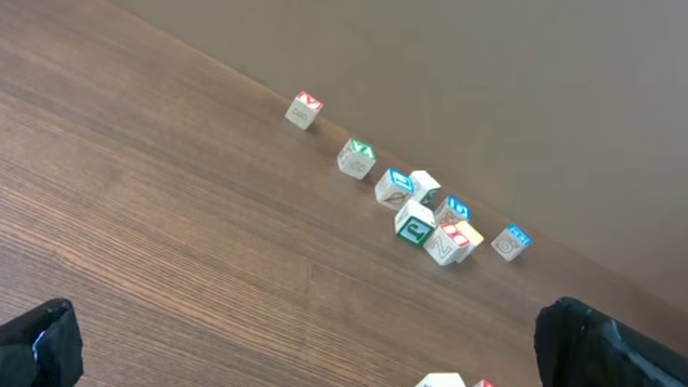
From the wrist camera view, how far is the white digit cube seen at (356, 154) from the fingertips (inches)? 17.5 inches.
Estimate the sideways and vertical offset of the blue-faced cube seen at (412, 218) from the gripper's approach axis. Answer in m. 0.095 meters to the right and 0.199 meters down.
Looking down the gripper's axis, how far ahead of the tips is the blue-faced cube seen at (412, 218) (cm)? 33.7 centimeters.
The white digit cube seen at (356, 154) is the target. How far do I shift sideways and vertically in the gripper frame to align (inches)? 1.6 inches to the right and 6.5 inches down.
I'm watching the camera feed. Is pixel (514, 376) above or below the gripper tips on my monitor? Below.
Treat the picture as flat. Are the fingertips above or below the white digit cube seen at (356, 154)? Below.
